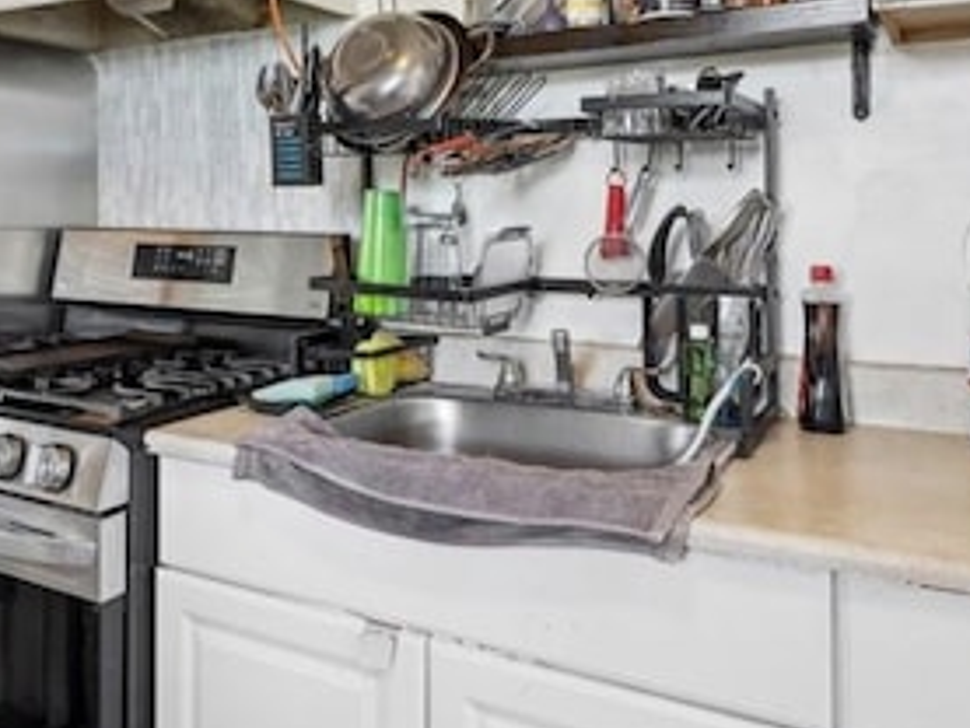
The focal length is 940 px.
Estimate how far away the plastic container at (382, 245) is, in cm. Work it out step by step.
Edges: (385, 187), (380, 319)
Actual span ≈ 24.4 cm
Span in pixels = √((385 - 380)² + (319 - 187)²) = 132 px
Depth = focal length × actual span / span in pixels = 940 × 24.4 / 132 = 173.8 cm
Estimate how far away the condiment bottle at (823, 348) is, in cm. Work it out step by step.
Edges: (824, 263), (823, 433)
Actual span ≈ 25.7 cm
Span in pixels = √((824 - 823)² + (433 - 263)²) = 170 px
Depth = focal length × actual span / span in pixels = 940 × 25.7 / 170 = 142.1 cm
